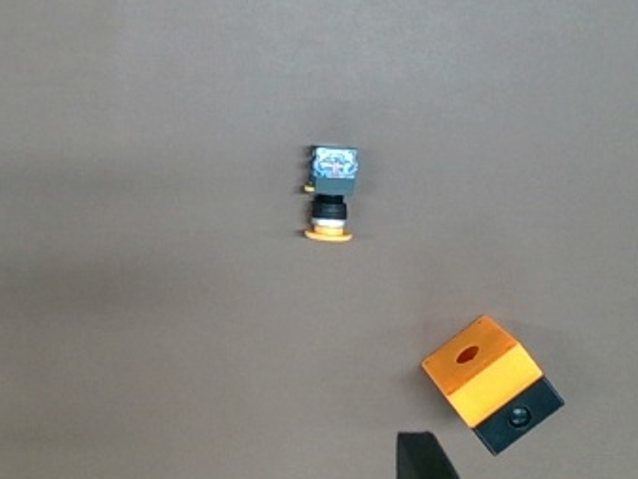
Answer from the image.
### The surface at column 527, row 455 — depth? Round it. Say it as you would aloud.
seventy centimetres

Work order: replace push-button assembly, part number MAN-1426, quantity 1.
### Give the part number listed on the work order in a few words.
Part number MAN-1426

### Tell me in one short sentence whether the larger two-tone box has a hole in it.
Yes, there is a hole in one of its faces.

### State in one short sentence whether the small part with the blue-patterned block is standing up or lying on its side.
It is lying on its side.

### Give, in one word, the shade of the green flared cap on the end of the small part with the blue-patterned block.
Yellow

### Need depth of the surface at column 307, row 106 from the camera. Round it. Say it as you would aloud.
sixty-one centimetres

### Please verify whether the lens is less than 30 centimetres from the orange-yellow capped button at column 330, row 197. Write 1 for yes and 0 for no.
0

